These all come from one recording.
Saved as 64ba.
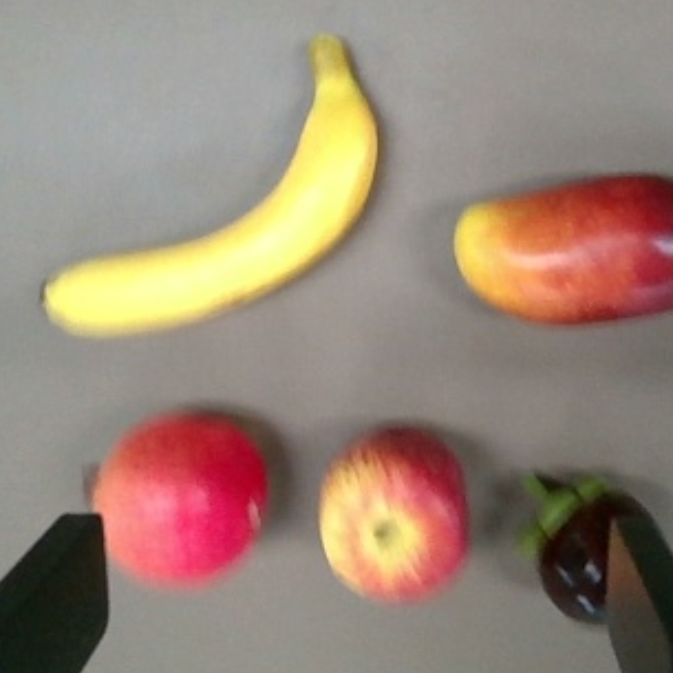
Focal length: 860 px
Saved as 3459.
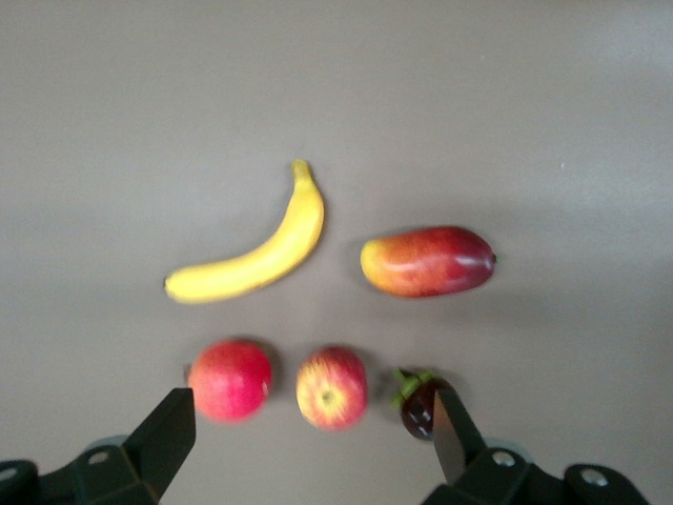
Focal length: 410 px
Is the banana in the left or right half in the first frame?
left

